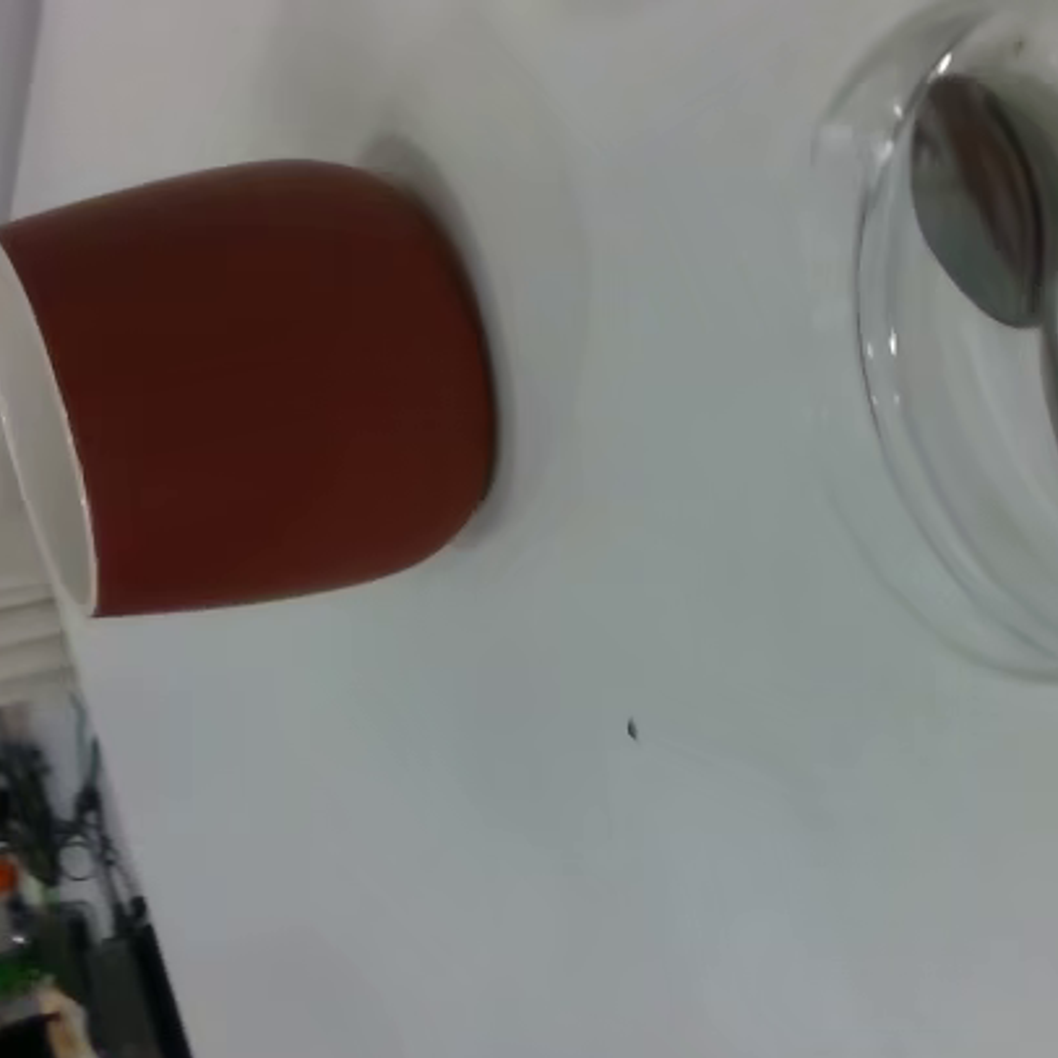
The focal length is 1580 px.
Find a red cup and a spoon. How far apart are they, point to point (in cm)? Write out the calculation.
Red cup: pixel (241, 353), depth ≈ 30.6 cm
Spoon: pixel (988, 196), depth ≈ 18.3 cm
Difference in the image plane ≈ 11.6 cm
Depth difference = 30.6 - 18.3 = 12.3 cm
Straight-line distance = √(difference in the image plane² + depth difference²) = √(11.6² + 12.3²) = 16.9 cm
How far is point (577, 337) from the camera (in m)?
0.302
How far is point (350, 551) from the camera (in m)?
0.337
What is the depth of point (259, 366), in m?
0.307
